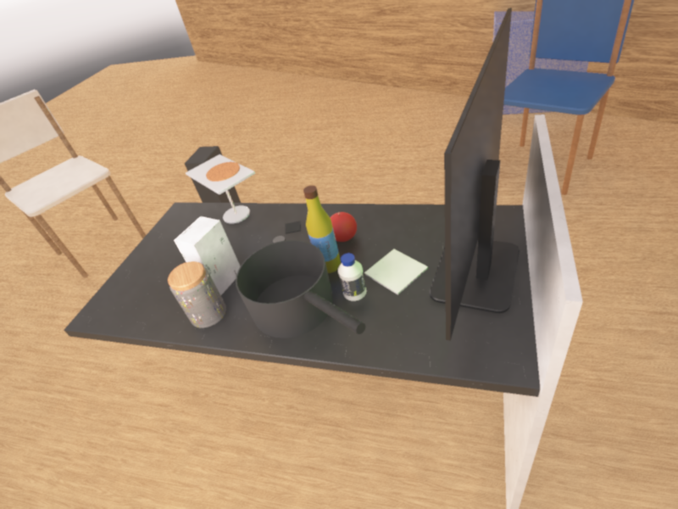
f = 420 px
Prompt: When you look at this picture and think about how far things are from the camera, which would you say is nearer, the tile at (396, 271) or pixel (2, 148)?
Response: The tile at (396, 271) is nearer.

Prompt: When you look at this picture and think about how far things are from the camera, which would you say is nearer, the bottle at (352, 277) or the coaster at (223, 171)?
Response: The bottle is nearer.

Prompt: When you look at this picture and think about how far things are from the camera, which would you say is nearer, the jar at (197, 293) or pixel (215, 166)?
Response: The jar at (197, 293) is nearer.

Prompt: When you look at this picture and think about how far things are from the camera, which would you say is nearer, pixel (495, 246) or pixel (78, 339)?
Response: Pixel (495, 246) is nearer.

